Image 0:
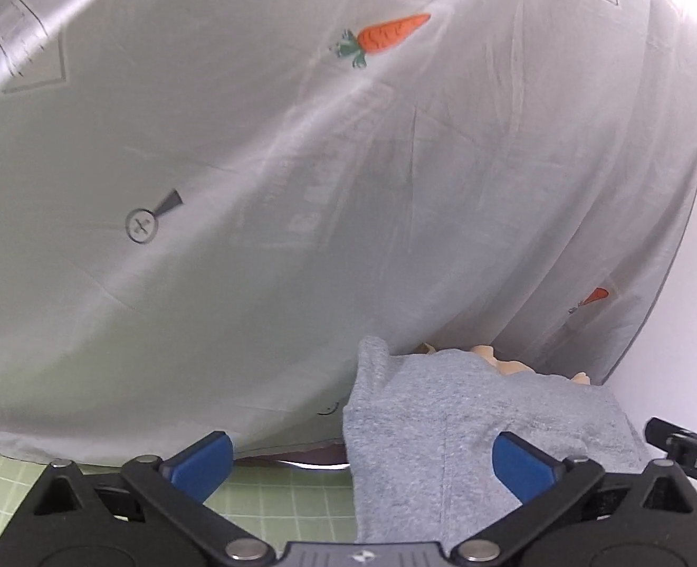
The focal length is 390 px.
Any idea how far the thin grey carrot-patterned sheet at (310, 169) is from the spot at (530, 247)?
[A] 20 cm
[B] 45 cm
A
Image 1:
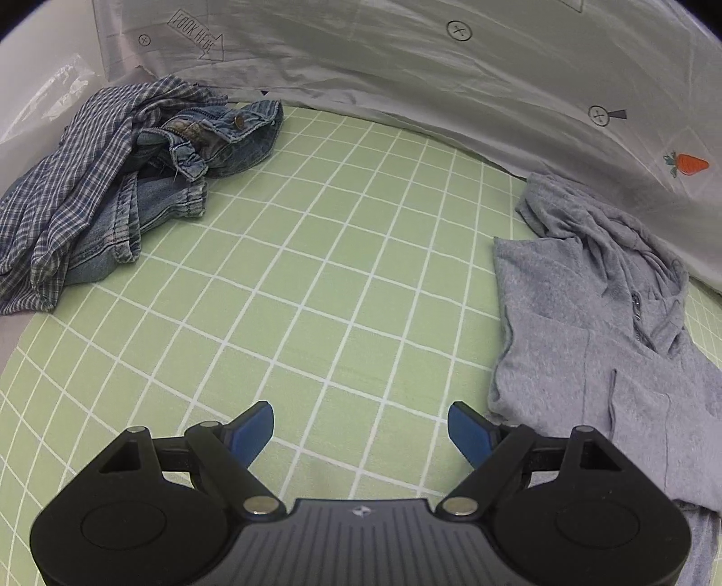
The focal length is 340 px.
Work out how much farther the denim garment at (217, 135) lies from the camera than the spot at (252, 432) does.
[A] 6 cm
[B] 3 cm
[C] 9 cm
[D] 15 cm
D
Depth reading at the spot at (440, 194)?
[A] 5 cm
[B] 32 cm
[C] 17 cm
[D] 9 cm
B
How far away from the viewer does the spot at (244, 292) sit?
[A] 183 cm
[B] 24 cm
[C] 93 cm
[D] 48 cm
B
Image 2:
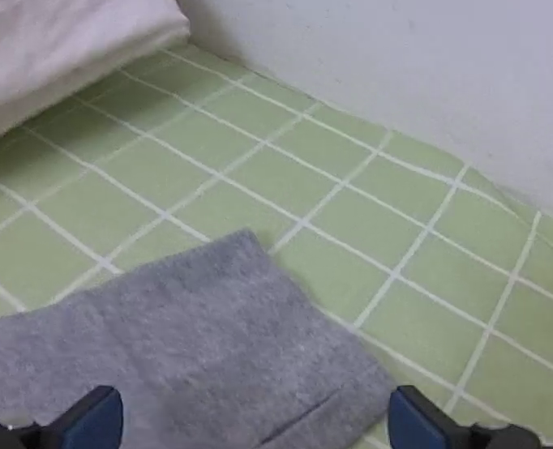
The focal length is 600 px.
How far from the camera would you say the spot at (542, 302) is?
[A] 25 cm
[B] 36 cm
A
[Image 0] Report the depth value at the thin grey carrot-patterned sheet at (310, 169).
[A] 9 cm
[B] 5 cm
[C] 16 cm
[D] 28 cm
D
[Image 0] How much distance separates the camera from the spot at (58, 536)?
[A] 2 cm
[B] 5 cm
B
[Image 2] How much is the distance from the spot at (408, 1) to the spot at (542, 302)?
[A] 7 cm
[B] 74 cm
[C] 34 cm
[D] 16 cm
D
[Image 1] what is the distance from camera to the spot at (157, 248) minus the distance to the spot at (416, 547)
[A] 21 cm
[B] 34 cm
A
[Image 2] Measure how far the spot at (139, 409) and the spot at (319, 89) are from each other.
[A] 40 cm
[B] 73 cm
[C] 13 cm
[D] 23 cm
D
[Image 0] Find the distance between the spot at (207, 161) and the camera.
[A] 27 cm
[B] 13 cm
A
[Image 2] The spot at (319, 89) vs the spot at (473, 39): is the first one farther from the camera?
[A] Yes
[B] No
A
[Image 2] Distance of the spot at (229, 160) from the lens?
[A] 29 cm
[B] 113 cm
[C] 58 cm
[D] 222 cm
A
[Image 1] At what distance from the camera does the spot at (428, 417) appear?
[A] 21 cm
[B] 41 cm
A
